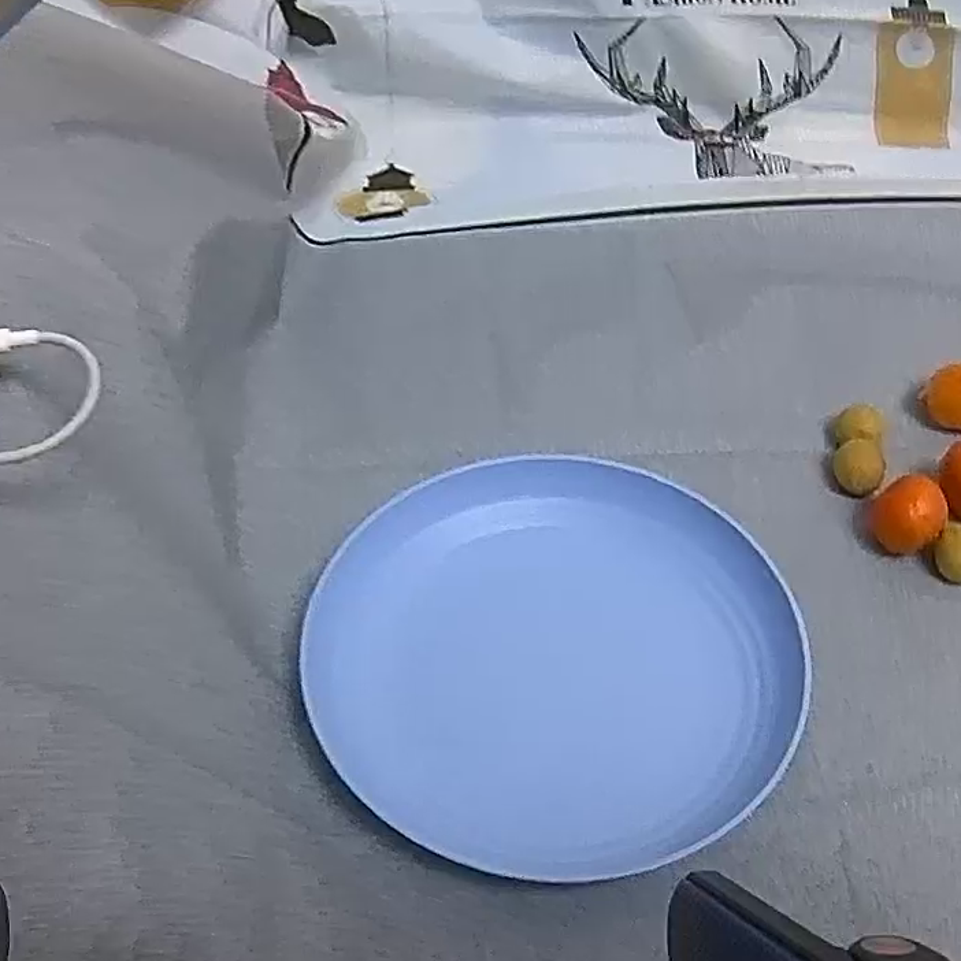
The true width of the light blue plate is 0.198 meters.
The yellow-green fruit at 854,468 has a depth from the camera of 0.433 meters.
